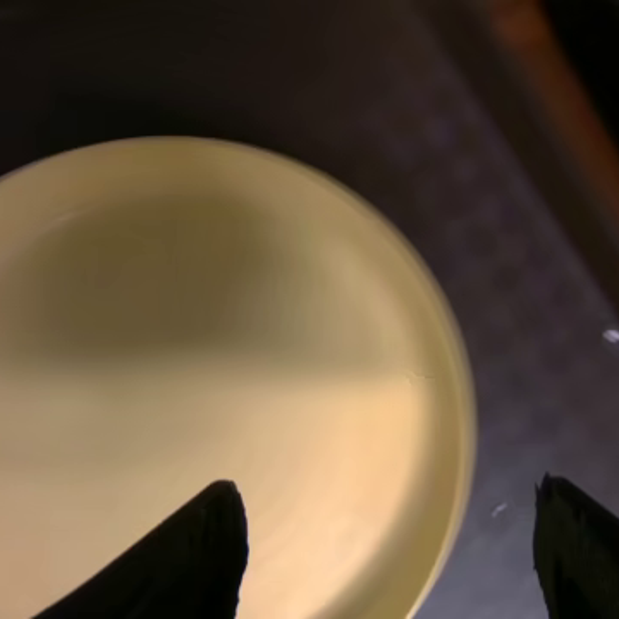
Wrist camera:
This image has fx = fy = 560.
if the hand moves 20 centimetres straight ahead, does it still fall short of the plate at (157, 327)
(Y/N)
N
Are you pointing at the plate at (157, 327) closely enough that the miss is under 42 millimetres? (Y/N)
N
